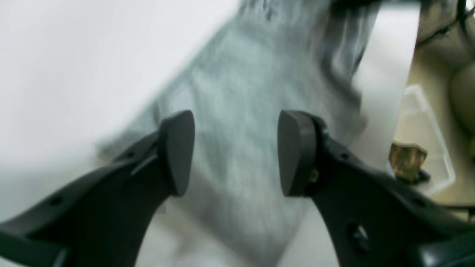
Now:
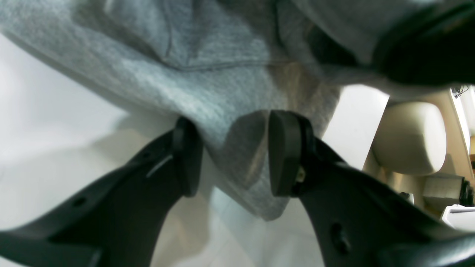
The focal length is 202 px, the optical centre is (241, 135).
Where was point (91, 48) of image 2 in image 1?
[202, 100]
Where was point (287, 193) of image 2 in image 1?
on the gripper
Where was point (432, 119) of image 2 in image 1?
out of view
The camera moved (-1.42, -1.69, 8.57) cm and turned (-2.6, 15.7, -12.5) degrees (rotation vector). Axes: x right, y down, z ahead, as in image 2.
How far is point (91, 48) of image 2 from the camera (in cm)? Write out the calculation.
Same point in image 1: (202, 100)
Lens distortion: small
Corrected for the turn = (202, 100) rotated by (2.6, -15.7, 12.5) degrees = (150, 72)
Shift in x = 150 - 91 = 59 px
Pixels from centre = 150 - 241 = -91 px
Depth = (focal length * move right - pixels from centre * move ahead) / shift = (202 * (-1.42) - (-91) * 8.57) / 59 = (-286.84 - (-779.87)) / 59 = 493.03 / 59 = 8.4 cm
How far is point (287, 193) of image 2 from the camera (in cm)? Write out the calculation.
Same point in image 1: it moves with the camera, so can't triangulate
Depth by eye ~ 8.7 cm
